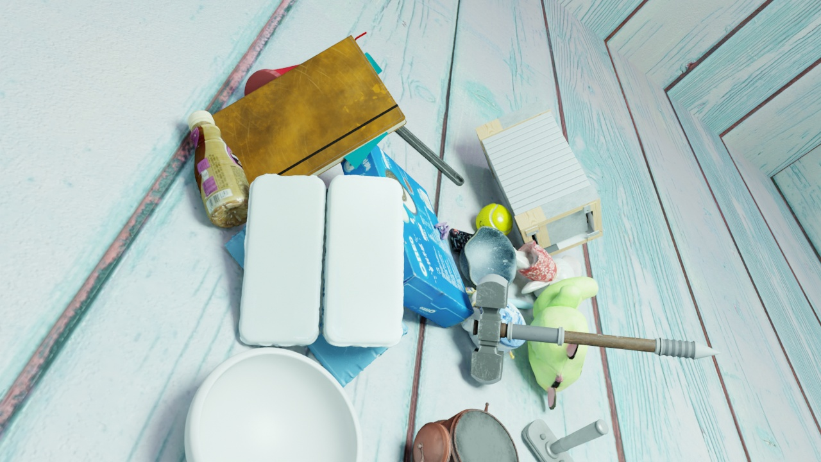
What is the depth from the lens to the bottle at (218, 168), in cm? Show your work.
Opposite edges: (199, 110), (234, 226)
Physical span across the line of sight ≈ 15.6 cm
Apparent span = √((234 - 199)² + (226 - 110)²) = 121 px
Focal length ≈ 590 px
Distance = focal length · physical span / apparent span = 590 · 15.6 / 121 = 76.1 cm
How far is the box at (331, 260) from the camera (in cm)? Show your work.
Opposite edges: (339, 175), (341, 346)
Physical span across the line of sight ≈ 20.1 cm
Apparent span = √((341 - 339)² + (346 - 175)²) = 171 px
Distance = focal length · physical span / apparent span = 590 · 20.1 / 171 = 69.4 cm
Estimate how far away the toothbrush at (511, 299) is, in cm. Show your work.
Opposite edges: (465, 292), (531, 297)
Physical span across the line of sight ≈ 10.9 cm
Apparent span = √((531 - 465)² + (297 - 292)²) = 66 px
Distance = focal length · physical span / apparent span = 590 · 10.9 / 66 = 97.4 cm
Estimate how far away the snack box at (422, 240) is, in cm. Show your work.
Opposite edges: (372, 150), (452, 326)
Physical span across the line of sight ≈ 27.7 cm
Apparent span = √((452 - 372)² + (326 - 150)²) = 193 px
Distance = focal length · physical span / apparent span = 590 · 27.7 / 193 = 84.7 cm
